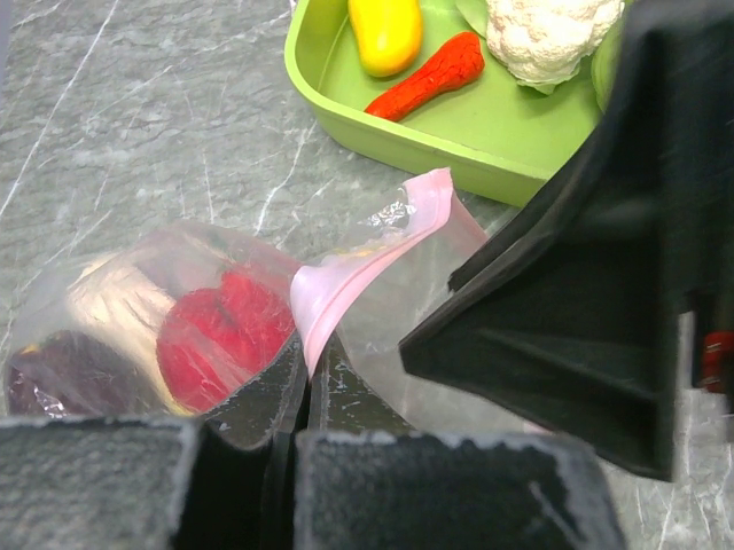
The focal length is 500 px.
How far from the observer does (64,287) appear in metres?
0.38

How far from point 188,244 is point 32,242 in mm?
135

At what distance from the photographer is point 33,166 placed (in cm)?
41.3

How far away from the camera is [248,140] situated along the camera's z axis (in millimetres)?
430

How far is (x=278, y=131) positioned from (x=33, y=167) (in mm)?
215

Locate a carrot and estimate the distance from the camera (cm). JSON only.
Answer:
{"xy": [428, 80], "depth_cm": 42.8}

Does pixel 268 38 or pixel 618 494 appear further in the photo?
pixel 268 38

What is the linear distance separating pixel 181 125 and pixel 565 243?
0.41 meters

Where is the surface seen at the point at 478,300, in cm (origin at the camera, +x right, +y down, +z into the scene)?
(3.0, 0.7, 13.5)

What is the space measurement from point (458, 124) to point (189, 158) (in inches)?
9.31

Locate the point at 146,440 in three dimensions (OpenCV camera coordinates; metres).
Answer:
(-0.015, 0.011, 0.033)

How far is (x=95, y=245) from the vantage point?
1.278 feet

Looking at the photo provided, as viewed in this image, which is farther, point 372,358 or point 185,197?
point 185,197

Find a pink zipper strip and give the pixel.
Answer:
[371, 258]

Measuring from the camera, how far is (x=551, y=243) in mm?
110

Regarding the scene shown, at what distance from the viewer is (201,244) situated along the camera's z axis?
0.38 meters

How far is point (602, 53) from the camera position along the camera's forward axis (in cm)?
40.1

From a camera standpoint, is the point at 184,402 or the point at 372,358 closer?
the point at 184,402

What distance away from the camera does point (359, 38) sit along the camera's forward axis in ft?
1.41
